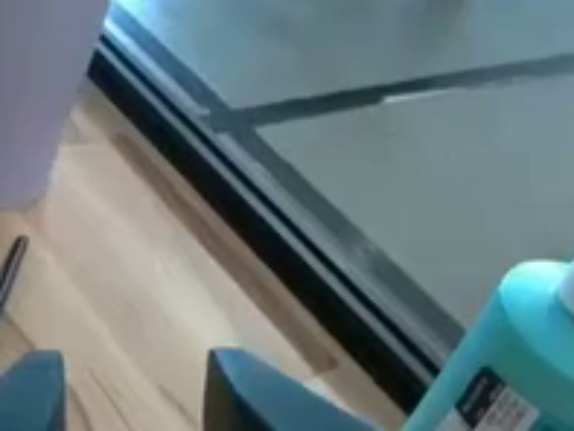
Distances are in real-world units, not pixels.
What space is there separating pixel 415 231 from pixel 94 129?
1650 mm

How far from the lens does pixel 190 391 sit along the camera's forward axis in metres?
0.381

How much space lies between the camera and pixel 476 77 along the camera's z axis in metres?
2.790

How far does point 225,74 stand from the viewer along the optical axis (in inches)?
93.29

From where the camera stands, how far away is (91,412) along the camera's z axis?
35.4 centimetres

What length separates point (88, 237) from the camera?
431 mm

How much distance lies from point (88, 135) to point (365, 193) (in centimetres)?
169.1

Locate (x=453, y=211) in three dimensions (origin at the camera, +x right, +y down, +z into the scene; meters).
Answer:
(0.344, -0.009, 2.216)

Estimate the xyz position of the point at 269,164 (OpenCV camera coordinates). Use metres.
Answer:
(-0.049, -0.111, 2.120)

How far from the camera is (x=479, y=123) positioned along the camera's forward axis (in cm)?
257.6

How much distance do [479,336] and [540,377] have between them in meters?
0.023

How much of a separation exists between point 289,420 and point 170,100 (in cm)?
44.2

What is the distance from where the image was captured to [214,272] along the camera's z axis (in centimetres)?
44.2

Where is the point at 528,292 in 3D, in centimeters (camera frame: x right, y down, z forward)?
(6.0, 2.0, 26.5)

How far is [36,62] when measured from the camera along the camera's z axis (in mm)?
377

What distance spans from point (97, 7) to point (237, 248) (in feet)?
0.459

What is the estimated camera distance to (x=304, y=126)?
7.526ft
